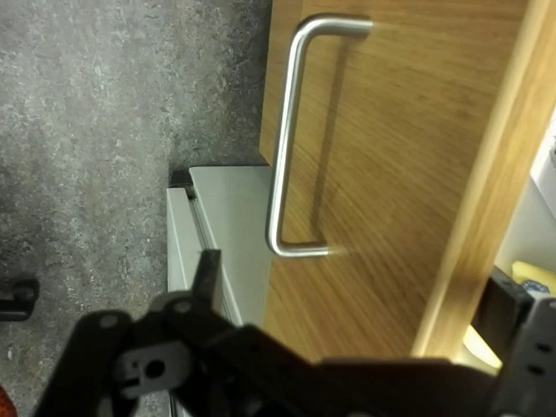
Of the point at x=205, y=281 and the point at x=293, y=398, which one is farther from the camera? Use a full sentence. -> Comparing the point at x=293, y=398 with the point at x=205, y=281, the object at greater depth is the point at x=205, y=281.
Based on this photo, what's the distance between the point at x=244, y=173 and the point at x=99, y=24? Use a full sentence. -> Measured in 3D, the distance from the point at x=244, y=173 to the point at x=99, y=24 is 41.7 cm.
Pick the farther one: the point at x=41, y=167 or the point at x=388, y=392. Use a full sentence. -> Depth comparison of the point at x=41, y=167 and the point at x=388, y=392: the farther is the point at x=41, y=167.
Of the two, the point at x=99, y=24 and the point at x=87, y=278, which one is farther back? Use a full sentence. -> Between the point at x=99, y=24 and the point at x=87, y=278, the object deeper in the scene is the point at x=87, y=278.
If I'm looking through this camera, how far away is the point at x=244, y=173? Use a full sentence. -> From the lens, the point at x=244, y=173 is about 93.8 cm away.
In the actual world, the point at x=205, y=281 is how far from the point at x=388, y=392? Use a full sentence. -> The distance of the point at x=205, y=281 from the point at x=388, y=392 is about 6.3 cm.
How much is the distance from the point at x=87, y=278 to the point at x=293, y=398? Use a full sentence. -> As the crow flies, the point at x=87, y=278 to the point at x=293, y=398 is 105.5 cm.
